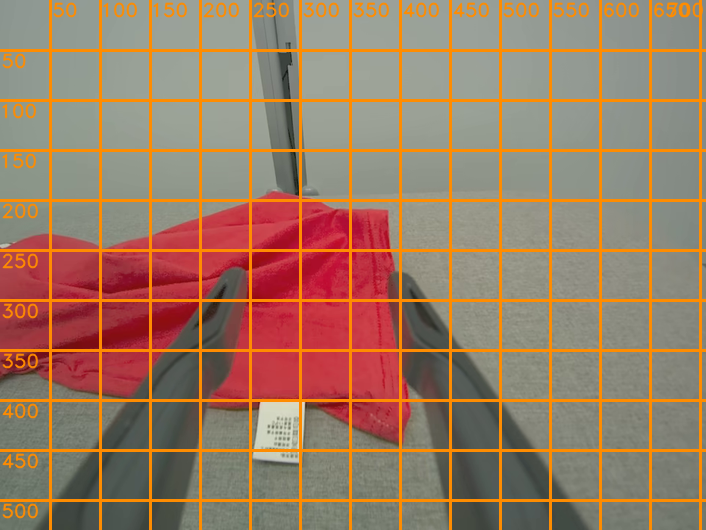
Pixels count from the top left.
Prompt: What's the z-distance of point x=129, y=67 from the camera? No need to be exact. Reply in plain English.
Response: The camera is separated from point x=129, y=67 by 584 mm.

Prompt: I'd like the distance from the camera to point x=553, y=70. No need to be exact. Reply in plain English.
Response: From the viewpoint of this photo, point x=553, y=70 is 593 mm away.

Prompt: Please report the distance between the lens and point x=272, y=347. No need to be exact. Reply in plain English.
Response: In this image, the depth of point x=272, y=347 is roughly 230 mm.

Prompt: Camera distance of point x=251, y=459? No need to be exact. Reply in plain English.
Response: The camera sees point x=251, y=459 at a depth of 183 mm.

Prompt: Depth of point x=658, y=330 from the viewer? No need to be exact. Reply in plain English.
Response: Seen from the camera, point x=658, y=330 lies at a depth of 259 mm.

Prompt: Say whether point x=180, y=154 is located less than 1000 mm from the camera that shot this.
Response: Yes.

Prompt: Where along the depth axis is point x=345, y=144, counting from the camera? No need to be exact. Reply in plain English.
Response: The photo places point x=345, y=144 at a depth of 672 mm.

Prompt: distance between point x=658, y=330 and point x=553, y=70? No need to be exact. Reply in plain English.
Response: The straight-line distance between point x=658, y=330 and point x=553, y=70 is 503 mm.

